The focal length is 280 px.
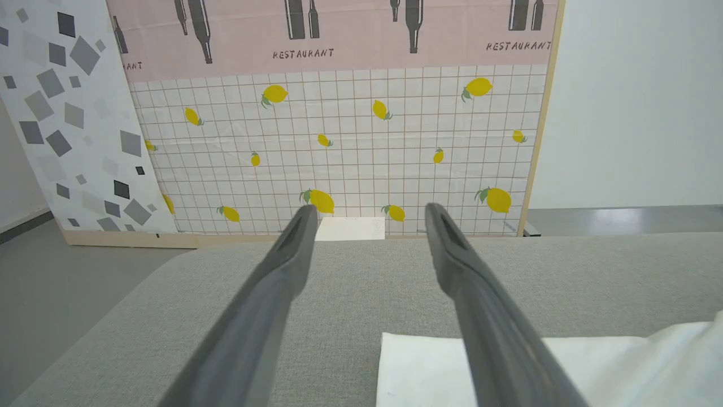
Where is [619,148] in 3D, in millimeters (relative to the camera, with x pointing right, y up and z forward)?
(981, 159, 1001)

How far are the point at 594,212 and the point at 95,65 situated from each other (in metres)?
1.874

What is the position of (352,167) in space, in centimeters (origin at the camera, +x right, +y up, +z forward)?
(-2.4, 8.1, 90.6)

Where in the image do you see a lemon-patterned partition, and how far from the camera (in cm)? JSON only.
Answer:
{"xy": [366, 152], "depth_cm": 88.4}

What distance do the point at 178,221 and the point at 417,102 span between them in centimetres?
97.5

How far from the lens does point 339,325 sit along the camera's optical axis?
28.3cm

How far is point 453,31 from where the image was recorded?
29.06 inches

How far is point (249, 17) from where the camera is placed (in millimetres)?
753

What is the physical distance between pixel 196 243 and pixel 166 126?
46.3 centimetres

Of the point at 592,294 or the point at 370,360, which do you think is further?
the point at 592,294

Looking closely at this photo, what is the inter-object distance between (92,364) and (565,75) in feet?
4.295

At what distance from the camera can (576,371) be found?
217 mm

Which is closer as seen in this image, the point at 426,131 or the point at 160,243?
the point at 426,131

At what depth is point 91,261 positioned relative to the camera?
1.066 metres

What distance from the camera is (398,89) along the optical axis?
2.641 feet

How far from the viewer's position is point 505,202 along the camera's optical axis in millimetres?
911

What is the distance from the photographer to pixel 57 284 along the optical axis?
94.8 cm

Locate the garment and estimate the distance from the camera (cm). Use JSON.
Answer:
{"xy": [593, 367], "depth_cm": 21.9}

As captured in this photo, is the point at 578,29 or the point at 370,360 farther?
the point at 578,29
